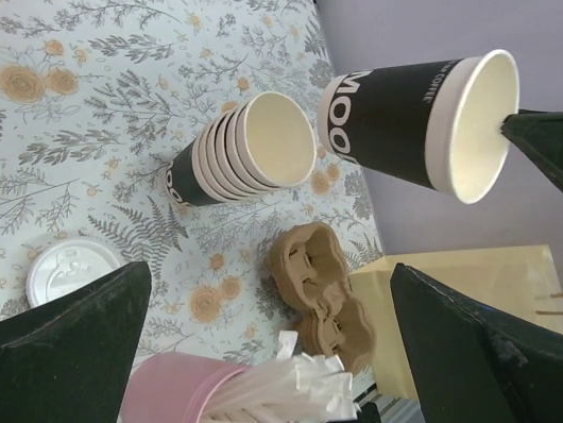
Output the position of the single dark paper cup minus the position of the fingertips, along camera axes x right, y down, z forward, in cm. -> (8.0, -7.5, 9.0)
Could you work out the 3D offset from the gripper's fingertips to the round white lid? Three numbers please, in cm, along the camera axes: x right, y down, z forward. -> (-20.4, 2.8, 25.8)
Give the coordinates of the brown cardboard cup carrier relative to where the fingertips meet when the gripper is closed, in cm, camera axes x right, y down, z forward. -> (6.2, 7.6, 40.3)
